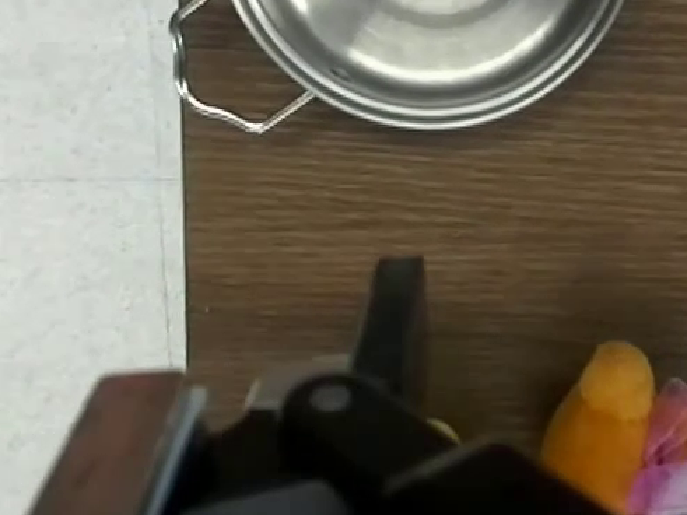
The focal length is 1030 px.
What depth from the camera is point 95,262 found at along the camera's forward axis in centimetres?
112.1

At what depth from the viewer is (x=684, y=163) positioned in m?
0.276

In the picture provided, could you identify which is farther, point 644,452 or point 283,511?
point 644,452

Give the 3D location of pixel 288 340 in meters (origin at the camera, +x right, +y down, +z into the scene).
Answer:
(-0.015, 0.024, 0.306)

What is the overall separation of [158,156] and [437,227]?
0.826m

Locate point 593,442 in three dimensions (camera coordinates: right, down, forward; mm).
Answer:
(65, 49, 265)

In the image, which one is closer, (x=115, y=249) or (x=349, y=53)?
(x=349, y=53)

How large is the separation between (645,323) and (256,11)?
138 mm

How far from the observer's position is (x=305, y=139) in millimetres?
291

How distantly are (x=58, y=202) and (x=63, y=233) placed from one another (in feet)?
0.105

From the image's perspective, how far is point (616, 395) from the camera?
0.873 feet

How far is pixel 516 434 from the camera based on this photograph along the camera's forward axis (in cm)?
30.3

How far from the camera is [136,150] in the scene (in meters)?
1.086

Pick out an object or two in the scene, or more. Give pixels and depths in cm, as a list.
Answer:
- plushy (609,440): 26.4 cm

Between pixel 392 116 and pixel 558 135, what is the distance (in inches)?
1.85

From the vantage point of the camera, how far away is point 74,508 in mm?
101

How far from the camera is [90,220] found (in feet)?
3.643
